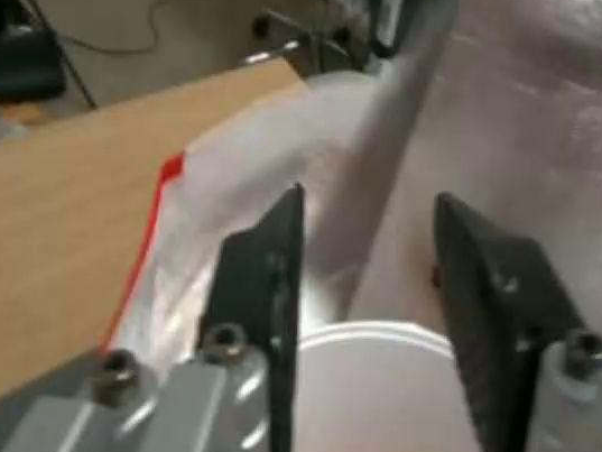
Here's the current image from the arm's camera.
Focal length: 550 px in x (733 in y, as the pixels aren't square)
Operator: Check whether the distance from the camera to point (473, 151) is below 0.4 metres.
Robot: yep
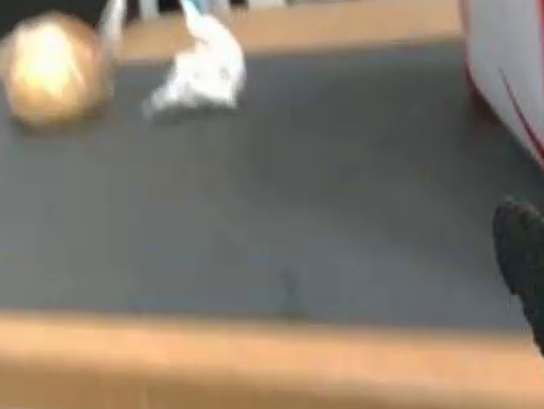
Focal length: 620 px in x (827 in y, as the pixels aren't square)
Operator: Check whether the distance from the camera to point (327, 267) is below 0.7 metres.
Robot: yep
